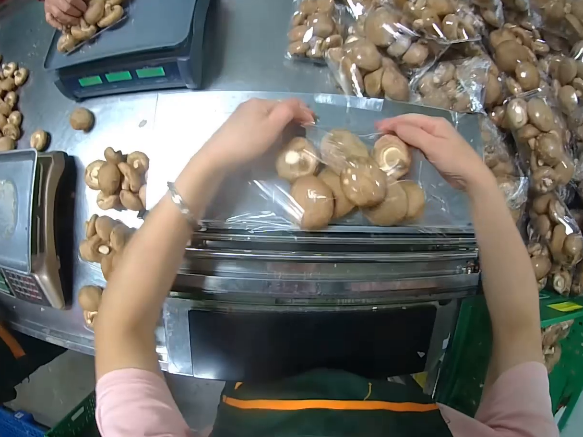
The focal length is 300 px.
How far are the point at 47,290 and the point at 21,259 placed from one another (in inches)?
3.74

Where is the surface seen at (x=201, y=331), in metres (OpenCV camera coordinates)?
(-0.135, 0.175, 0.414)

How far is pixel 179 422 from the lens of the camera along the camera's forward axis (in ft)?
0.66

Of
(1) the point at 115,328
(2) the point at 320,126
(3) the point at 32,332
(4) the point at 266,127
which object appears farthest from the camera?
(3) the point at 32,332

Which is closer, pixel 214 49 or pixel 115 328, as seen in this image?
pixel 115 328

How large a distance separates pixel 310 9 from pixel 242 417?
2.291 ft

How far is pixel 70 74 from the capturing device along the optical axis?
0.44 metres

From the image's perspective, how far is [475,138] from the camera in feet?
1.26

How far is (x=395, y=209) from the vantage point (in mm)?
329

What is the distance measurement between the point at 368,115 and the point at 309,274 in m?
0.23

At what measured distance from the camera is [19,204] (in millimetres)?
409

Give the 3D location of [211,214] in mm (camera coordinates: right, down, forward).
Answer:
(-102, -5, 370)

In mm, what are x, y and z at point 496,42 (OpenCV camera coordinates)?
(430, -346, 411)

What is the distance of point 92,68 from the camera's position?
44.0 cm

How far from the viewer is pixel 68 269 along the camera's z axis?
519 mm

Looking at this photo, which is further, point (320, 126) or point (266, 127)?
point (320, 126)

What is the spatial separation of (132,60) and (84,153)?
0.783 ft

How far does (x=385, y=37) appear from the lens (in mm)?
440

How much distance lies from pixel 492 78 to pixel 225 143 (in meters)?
0.49

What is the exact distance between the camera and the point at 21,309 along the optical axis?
51.4 centimetres

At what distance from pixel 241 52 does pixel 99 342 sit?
592 millimetres

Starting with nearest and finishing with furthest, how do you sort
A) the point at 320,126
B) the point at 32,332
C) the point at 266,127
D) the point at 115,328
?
the point at 115,328 < the point at 266,127 < the point at 320,126 < the point at 32,332
